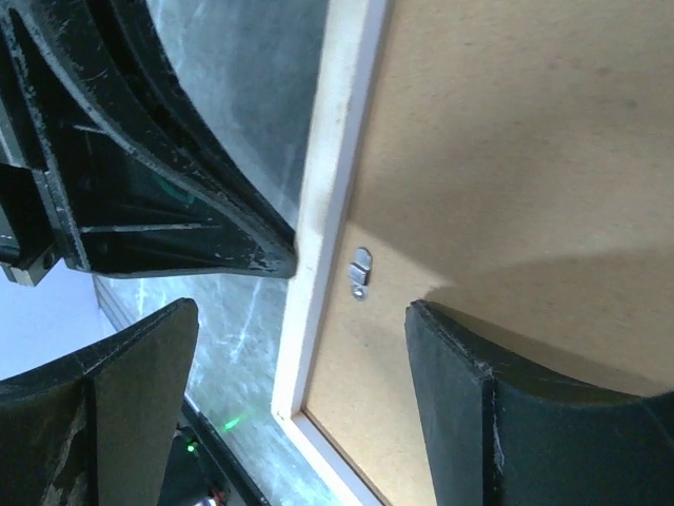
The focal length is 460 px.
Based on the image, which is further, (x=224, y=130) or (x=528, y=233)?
(x=224, y=130)

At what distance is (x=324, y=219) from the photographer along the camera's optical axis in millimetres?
163

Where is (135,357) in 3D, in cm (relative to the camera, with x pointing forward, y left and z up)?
(9.7, 4.4, -2.3)

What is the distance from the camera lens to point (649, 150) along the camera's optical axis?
0.095 metres

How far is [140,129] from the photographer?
0.142 metres

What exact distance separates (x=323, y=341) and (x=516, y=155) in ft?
0.395

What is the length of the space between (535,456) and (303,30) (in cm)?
15.9

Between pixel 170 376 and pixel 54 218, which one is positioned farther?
pixel 54 218

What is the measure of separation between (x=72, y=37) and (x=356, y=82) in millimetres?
80

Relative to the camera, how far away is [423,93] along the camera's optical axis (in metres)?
0.129

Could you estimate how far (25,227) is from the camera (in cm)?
15.5

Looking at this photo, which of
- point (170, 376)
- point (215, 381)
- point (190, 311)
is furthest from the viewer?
point (215, 381)

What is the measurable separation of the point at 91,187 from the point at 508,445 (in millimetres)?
155

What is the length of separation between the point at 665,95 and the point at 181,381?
13.4 cm

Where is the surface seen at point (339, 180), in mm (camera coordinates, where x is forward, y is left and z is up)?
(154, -1, 24)

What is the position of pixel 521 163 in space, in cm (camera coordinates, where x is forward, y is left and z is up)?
(11.5, -4.6, 2.2)

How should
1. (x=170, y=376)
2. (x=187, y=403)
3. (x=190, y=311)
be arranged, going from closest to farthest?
(x=170, y=376), (x=190, y=311), (x=187, y=403)

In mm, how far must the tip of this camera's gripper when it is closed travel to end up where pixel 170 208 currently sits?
65

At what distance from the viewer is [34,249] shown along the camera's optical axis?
0.159m

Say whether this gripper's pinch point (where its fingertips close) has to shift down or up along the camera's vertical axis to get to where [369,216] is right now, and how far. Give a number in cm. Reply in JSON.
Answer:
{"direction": "up", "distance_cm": 3.1}

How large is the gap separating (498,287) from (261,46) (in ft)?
0.452

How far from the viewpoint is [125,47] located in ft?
0.464

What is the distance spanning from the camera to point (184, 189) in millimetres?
157

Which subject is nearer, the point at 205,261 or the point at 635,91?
the point at 635,91

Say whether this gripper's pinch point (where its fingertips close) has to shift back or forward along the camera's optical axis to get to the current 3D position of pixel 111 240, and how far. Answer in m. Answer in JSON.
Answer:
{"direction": "forward", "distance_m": 0.028}

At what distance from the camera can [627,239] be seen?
0.338ft

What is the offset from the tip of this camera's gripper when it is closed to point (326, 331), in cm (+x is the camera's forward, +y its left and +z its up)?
(5.2, -0.7, -1.6)
